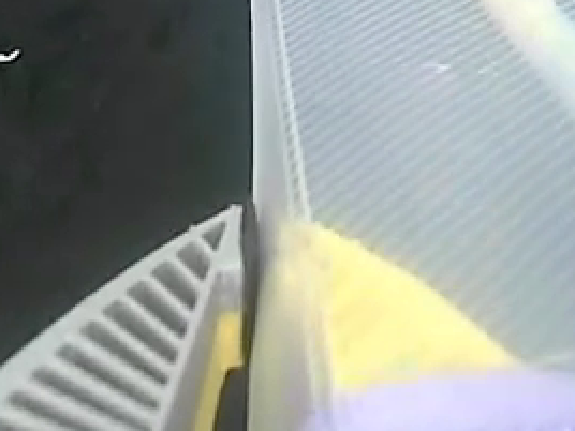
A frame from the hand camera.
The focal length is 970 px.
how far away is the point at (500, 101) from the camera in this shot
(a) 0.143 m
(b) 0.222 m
b
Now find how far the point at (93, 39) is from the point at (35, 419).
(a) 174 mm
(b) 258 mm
a
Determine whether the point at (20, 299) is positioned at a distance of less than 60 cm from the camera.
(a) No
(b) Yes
b
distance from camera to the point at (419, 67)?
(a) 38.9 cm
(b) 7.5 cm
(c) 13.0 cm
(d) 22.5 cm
d
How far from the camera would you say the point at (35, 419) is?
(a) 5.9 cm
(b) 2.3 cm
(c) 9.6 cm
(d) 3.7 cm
c
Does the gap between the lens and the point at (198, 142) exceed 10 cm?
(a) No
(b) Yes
b
